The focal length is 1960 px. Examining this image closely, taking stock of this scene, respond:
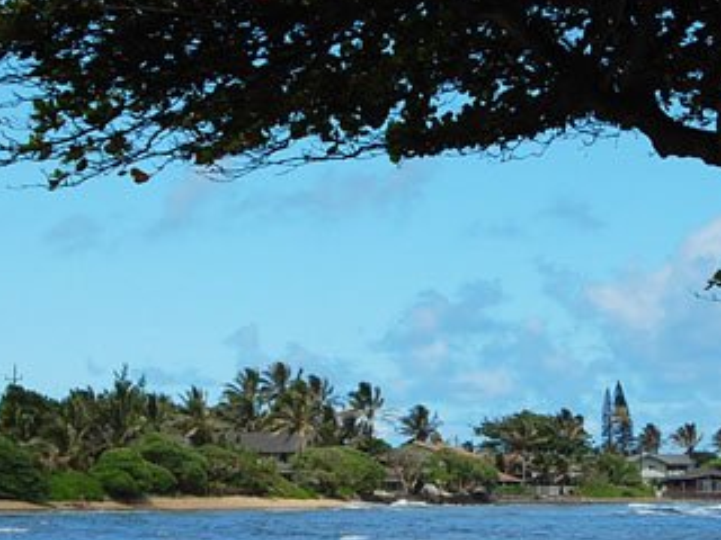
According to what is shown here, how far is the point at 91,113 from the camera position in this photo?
1904cm

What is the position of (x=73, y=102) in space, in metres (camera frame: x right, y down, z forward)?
(-2.76, -1.62, 18.98)

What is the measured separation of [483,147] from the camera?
2167 centimetres

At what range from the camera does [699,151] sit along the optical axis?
66.1 feet

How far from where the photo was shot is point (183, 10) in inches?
710

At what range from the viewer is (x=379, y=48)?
19.3 metres

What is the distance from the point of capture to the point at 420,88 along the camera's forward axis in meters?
20.5

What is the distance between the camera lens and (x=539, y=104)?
804 inches

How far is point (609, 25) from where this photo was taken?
19.2 metres

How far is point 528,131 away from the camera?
69.3 feet
